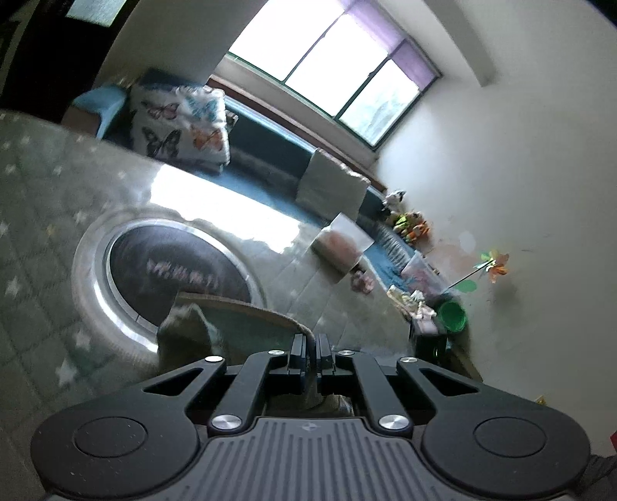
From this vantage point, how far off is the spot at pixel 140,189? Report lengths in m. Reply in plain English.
The camera is separated from the spot at pixel 140,189 by 0.46 meters.
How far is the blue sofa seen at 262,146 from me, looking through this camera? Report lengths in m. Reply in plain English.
Seen from the camera, the blue sofa seen at 262,146 lies at a depth of 1.87 meters.
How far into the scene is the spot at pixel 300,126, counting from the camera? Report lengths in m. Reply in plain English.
The estimated depth of the spot at pixel 300,126 from the camera is 2.32 meters.
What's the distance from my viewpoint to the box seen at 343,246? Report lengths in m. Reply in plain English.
The box seen at 343,246 has a depth from the camera of 0.73 meters.
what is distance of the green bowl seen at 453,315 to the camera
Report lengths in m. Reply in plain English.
Measured from the camera, the green bowl seen at 453,315 is 1.93 meters away.
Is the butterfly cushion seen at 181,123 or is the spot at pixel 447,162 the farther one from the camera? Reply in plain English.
Given the butterfly cushion seen at 181,123 and the spot at pixel 447,162, the farther one from the lens is the spot at pixel 447,162.
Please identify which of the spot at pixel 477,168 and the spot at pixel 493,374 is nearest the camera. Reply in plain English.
When the spot at pixel 477,168 and the spot at pixel 493,374 are compared by distance to the camera, the closer is the spot at pixel 493,374.
